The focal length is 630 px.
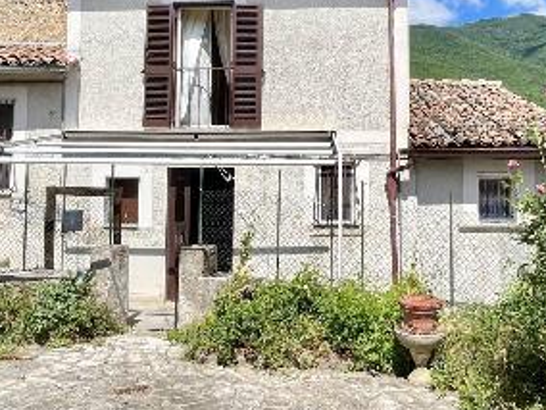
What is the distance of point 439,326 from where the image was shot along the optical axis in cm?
1042

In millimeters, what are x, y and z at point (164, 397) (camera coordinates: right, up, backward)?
(-1440, -2586, -9556)

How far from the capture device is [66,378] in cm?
1052

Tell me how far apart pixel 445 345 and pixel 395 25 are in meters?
8.00

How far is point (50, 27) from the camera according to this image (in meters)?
25.0

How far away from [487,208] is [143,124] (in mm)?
8719

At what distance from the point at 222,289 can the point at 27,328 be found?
3.40 meters

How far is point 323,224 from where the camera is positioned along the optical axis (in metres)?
15.3

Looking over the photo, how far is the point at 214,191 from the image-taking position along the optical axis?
16331mm

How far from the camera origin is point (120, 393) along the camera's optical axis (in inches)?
383

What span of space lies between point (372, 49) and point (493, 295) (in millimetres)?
6560

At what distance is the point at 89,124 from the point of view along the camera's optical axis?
16.3 metres

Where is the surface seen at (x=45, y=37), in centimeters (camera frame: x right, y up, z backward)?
(-868, 653, -2499)

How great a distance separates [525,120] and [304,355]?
932cm

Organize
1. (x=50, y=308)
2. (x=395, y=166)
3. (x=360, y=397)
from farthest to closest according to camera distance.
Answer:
(x=395, y=166) > (x=50, y=308) > (x=360, y=397)

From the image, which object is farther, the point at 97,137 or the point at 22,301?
the point at 97,137

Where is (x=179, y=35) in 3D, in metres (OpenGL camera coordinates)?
(-2.32, 4.29, -15.91)

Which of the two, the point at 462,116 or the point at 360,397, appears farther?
the point at 462,116

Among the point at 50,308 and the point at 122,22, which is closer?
the point at 50,308

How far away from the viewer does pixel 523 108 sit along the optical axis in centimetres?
1736

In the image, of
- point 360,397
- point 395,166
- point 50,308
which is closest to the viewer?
point 360,397

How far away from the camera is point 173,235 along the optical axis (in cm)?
1612

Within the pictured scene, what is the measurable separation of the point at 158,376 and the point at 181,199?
6345 millimetres
